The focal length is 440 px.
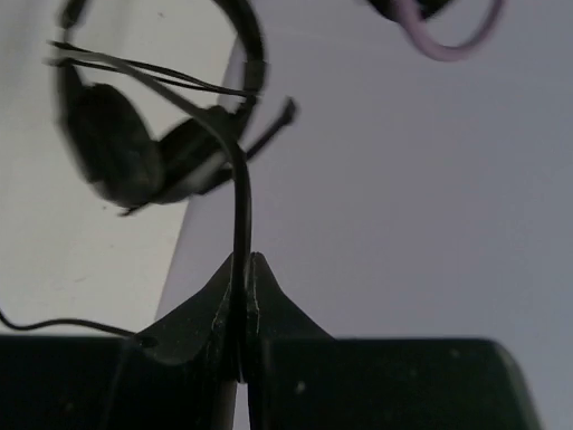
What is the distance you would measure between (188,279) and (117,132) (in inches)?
23.16

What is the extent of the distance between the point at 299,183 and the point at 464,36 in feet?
1.131

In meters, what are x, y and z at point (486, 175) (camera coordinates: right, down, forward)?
(0.301, -0.059, 0.671)

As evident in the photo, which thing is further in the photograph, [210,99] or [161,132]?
[210,99]

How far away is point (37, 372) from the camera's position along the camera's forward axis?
0.031 m

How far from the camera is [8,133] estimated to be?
1.466ft

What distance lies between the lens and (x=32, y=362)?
0.102 ft

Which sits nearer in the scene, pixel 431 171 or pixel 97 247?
pixel 97 247

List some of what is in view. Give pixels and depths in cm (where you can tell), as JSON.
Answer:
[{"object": "cord", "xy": [239, 187]}, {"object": "headphones", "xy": [120, 146], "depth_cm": 29.9}]

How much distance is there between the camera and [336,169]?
748 millimetres

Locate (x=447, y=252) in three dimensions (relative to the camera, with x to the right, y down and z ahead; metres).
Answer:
(0.249, 0.059, 0.691)

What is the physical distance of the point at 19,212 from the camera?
0.491 m

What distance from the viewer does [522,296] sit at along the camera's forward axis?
0.658m

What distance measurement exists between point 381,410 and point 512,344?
0.733 m

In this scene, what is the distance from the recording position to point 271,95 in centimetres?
78.6

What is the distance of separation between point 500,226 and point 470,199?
58mm

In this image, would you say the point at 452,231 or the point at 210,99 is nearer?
the point at 452,231

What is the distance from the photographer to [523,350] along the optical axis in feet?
2.158
